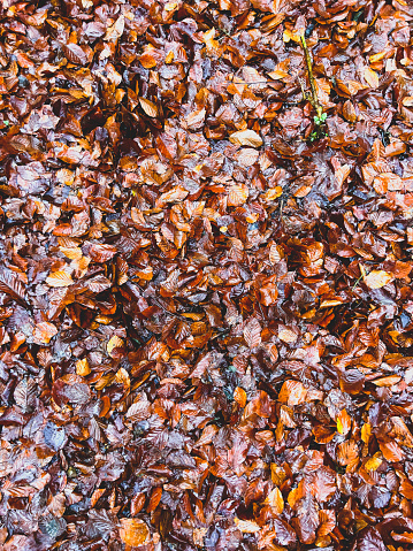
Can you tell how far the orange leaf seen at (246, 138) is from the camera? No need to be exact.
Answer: ~43 inches.
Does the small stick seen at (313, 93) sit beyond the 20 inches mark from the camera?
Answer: Yes.
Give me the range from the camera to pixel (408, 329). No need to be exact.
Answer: ~40 inches.
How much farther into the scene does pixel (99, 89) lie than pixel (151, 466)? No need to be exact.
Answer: ~7 inches.
